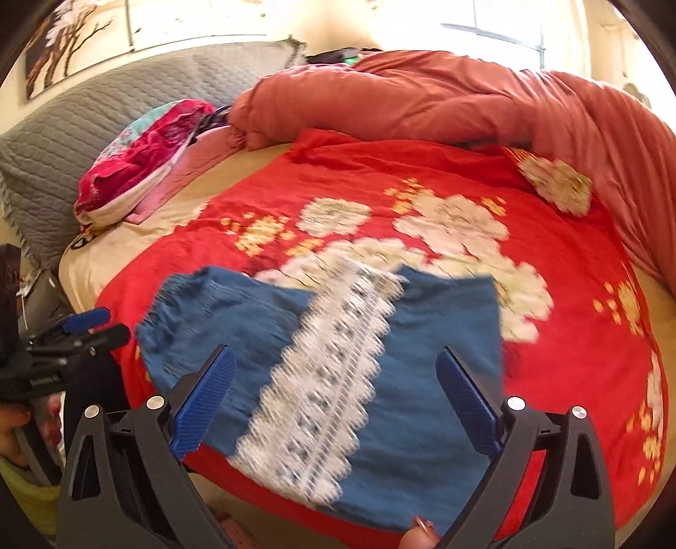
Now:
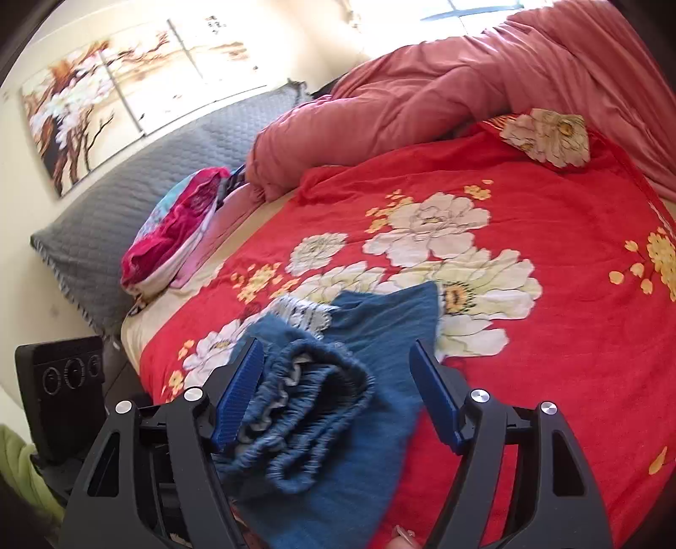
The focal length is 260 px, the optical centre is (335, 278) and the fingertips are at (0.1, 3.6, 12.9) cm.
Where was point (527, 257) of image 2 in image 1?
[540, 273]
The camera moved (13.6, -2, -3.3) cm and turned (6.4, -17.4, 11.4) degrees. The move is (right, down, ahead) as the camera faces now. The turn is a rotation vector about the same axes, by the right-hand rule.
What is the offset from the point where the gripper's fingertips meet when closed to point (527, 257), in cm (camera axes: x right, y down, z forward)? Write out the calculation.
Same point in image 1: (540, 273)
Lens distortion: too large to triangulate
Estimated depth ≈ 20.3 cm
Right of the camera ≈ 18.8 cm
Down from the camera ≈ -2.0 cm
Offset = (right, down, depth) - fingertips = (18.8, -2.0, 20.3) - (0.1, 3.6, 12.9) = (18.7, -5.6, 7.4) cm
Would closing now pinch that exact spot? no
